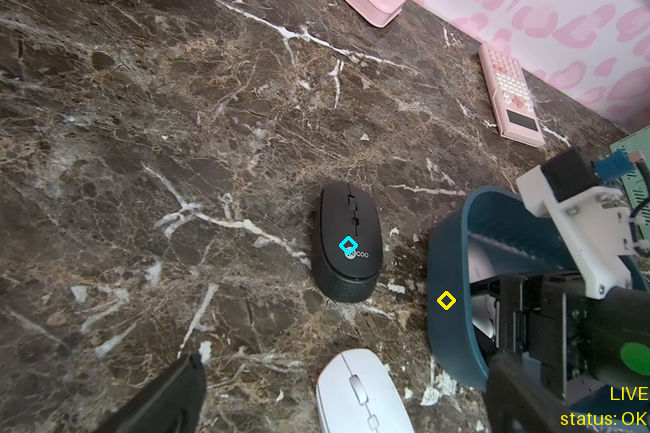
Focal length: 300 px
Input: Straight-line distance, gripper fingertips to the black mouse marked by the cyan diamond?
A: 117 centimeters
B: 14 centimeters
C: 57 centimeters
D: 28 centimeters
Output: B
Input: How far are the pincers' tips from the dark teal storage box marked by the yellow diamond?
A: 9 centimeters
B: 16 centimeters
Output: B
